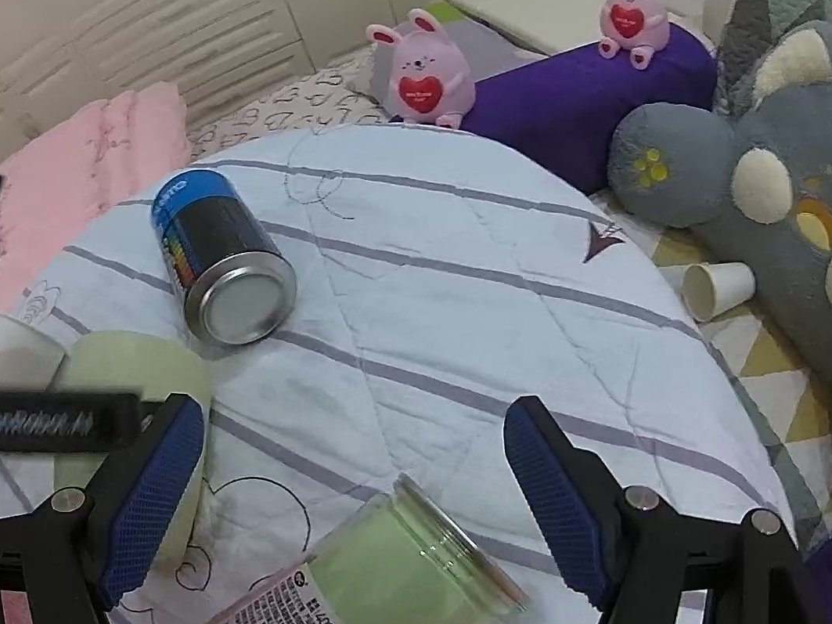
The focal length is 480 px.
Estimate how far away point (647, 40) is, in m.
0.551
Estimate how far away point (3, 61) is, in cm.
141.5
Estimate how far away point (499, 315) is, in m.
0.233
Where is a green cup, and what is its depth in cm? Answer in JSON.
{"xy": [401, 574], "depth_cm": 11.8}
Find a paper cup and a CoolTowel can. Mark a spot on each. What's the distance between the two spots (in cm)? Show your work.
Paper cup: pixel (710, 287), depth ≈ 47.6 cm
CoolTowel can: pixel (235, 283), depth ≈ 24.0 cm
Gap in the image plane ≈ 50.1 cm
Depth gap = 47.6 − 24.0 = 23.6 cm
Total distance = √(gap in the image plane² + depth gap²) = √(50.1² + 23.6²) = 55.4 cm
